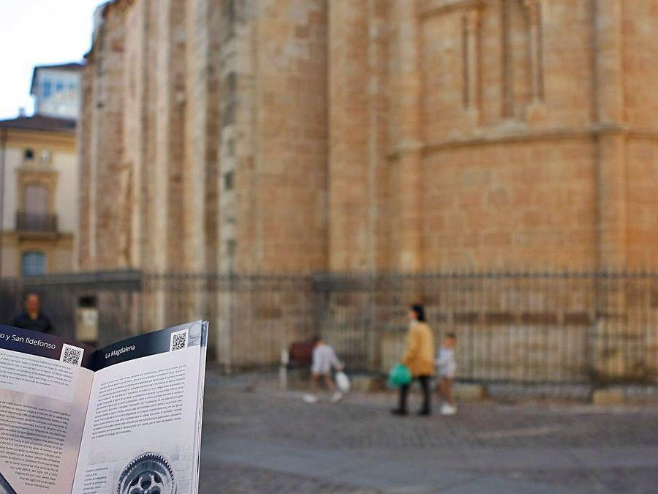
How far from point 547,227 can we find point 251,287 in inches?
253

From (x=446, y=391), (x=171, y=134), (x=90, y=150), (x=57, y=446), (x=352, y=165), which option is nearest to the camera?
(x=57, y=446)

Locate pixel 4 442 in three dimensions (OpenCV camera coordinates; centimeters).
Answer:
(-72, 43, 178)

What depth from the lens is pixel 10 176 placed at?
146ft

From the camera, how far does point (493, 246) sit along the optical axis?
49.0ft

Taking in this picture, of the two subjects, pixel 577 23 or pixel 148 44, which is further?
pixel 148 44

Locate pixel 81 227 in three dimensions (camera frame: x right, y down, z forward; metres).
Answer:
(-10.65, -0.82, 34.46)

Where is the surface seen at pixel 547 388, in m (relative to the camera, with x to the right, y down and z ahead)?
(3.65, 2.37, 13.23)

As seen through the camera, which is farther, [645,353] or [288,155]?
[288,155]

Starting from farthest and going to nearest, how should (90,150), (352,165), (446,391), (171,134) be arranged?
(90,150)
(171,134)
(352,165)
(446,391)

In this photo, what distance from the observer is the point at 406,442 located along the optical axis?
9422 millimetres

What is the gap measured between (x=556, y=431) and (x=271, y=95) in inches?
416

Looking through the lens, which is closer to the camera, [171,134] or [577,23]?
[577,23]

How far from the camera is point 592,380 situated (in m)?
13.3

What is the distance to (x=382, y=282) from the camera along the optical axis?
1603cm

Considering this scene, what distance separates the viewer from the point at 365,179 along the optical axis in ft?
55.8

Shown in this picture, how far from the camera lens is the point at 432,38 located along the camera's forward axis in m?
15.7

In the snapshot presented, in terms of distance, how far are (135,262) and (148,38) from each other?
24.6ft

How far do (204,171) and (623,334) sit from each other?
10827 millimetres

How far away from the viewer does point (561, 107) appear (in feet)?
47.5

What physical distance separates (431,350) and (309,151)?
7.82 metres

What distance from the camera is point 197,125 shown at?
66.1ft

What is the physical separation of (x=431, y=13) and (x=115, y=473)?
1492 cm
